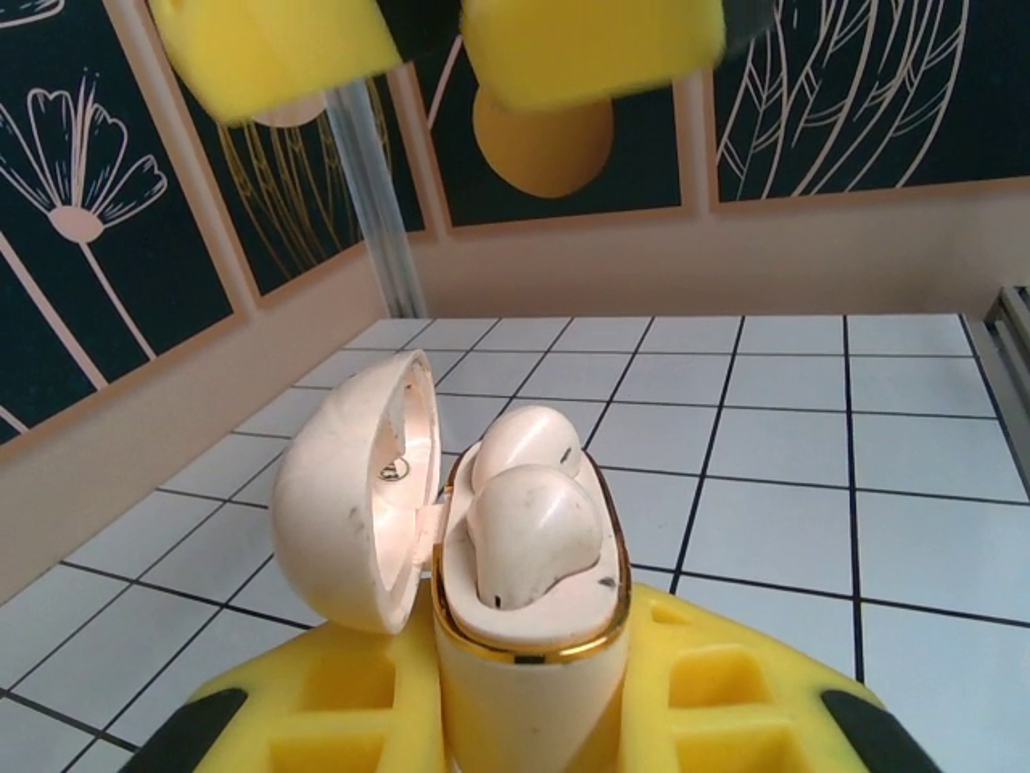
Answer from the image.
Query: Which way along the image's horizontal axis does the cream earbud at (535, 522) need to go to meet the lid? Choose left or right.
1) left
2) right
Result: 1
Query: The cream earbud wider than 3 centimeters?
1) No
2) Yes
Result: 1
